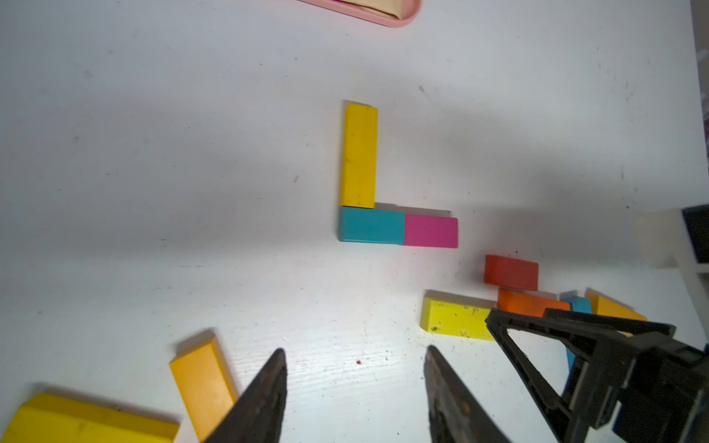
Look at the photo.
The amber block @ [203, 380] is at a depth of 178 mm.
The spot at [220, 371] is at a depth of 181 mm.
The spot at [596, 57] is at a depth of 351 mm.
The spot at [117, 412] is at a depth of 173 mm.
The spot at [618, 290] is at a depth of 322 mm.
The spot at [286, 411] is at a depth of 204 mm.
